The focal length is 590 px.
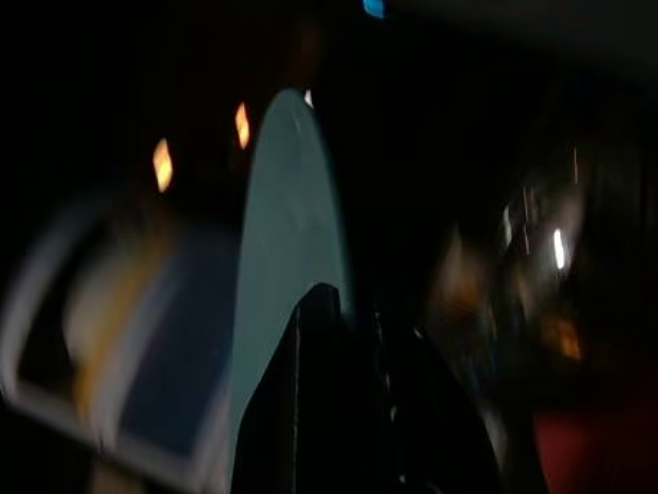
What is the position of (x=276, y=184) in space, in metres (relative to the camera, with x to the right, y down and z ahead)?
(-0.019, -0.023, 0.207)

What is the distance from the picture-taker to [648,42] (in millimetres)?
394

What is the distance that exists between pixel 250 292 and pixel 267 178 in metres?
0.056

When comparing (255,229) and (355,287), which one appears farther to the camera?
(255,229)

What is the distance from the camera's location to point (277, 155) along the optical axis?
0.202 metres

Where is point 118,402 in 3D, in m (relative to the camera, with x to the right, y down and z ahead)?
(-0.182, 0.134, 0.495)

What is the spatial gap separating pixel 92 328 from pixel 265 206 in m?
0.354

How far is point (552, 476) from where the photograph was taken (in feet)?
1.056

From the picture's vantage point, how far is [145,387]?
1.619ft

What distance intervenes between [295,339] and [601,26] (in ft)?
1.308

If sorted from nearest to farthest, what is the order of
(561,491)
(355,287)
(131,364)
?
(355,287) → (561,491) → (131,364)

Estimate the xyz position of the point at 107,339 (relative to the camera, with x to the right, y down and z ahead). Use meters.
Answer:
(-0.195, 0.081, 0.503)

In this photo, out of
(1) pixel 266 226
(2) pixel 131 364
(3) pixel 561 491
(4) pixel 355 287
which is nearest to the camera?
(4) pixel 355 287

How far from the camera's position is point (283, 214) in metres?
0.200

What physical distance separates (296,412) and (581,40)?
0.410 meters

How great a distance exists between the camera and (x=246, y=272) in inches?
9.86

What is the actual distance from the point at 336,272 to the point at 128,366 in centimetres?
44.0

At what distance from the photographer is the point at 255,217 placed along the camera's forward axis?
0.231m

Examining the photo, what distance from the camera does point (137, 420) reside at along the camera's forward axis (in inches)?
19.49

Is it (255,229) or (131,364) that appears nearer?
(255,229)

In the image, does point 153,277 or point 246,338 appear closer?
point 246,338

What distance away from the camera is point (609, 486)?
0.295 meters
